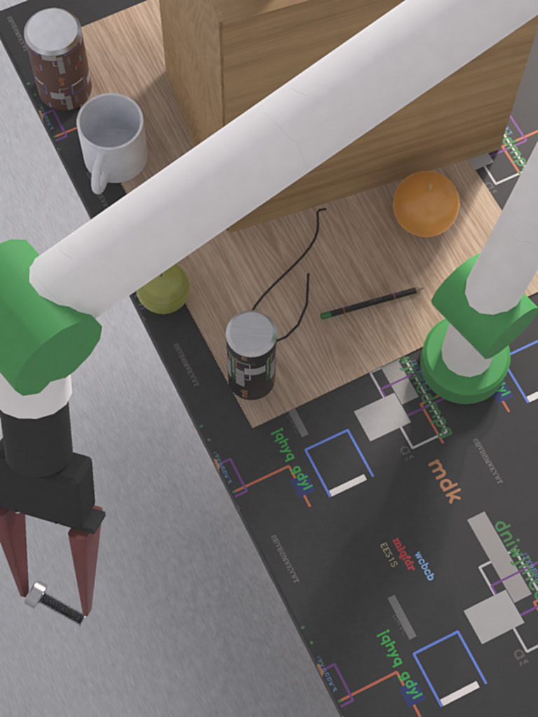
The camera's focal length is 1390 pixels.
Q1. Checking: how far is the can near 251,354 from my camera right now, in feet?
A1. 4.7 ft

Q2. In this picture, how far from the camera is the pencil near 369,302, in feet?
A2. 5.2 ft

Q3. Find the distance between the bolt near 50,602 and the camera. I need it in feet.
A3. 3.8 ft

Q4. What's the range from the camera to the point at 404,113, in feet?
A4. 5.0 ft

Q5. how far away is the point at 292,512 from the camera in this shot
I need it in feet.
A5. 4.9 ft

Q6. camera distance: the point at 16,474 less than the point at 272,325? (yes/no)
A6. yes

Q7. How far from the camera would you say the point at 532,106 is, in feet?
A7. 5.6 ft

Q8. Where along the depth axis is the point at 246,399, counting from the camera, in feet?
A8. 5.1 ft

